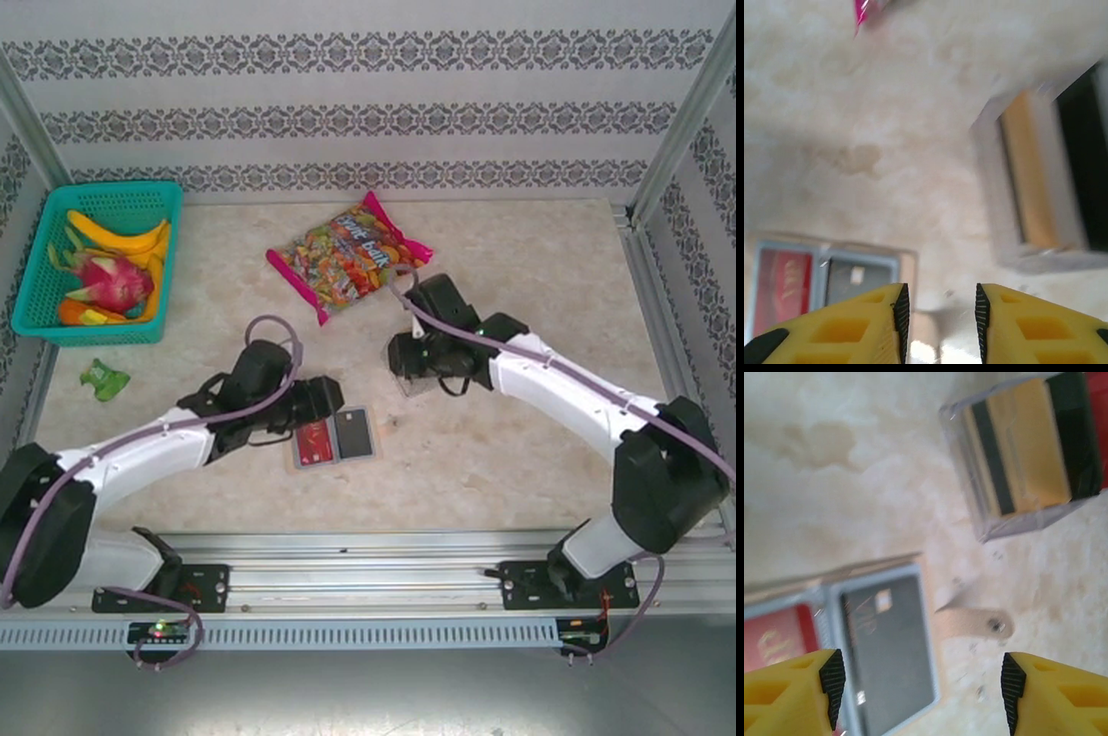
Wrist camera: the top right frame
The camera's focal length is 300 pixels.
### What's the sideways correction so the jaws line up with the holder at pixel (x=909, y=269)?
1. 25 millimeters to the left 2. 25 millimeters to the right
1

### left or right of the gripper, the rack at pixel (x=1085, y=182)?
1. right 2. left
1

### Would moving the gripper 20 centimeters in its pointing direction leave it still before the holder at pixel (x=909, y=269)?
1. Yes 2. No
2

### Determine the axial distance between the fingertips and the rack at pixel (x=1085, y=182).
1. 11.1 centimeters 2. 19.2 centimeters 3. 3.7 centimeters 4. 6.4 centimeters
4

